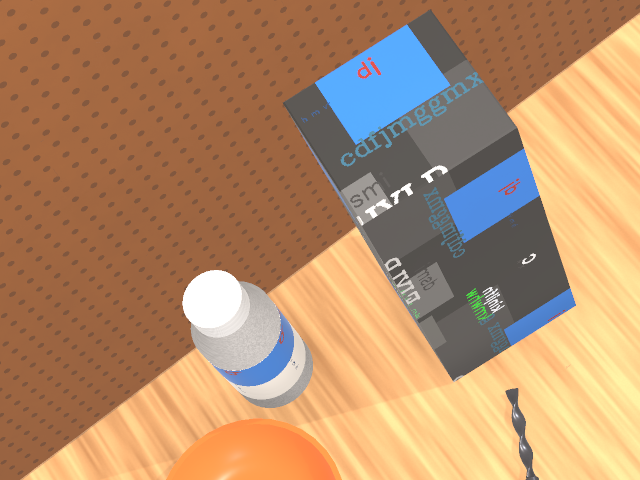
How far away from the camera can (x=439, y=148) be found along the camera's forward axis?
65.0 cm

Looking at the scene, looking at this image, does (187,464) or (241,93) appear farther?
(241,93)

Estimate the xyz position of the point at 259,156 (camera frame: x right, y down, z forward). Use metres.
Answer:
(-0.050, -0.069, 1.304)

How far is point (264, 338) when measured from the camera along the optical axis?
2.555ft

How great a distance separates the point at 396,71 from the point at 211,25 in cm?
49.5

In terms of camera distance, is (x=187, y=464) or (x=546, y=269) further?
(x=187, y=464)

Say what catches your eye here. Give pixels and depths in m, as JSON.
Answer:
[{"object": "box", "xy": [438, 192], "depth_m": 0.655}]

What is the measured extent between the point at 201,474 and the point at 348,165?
240 millimetres

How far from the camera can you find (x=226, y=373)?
79.8cm

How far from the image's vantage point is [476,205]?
2.233ft

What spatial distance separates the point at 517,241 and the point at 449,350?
0.08m

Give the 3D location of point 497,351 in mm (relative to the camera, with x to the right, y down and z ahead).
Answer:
(92, 58, 818)

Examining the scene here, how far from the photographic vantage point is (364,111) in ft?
2.19

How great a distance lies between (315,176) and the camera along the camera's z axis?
137.6cm

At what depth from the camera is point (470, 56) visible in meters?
1.38

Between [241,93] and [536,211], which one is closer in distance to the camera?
[536,211]

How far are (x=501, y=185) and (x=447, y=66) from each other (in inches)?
2.23

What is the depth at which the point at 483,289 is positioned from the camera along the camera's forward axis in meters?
0.75
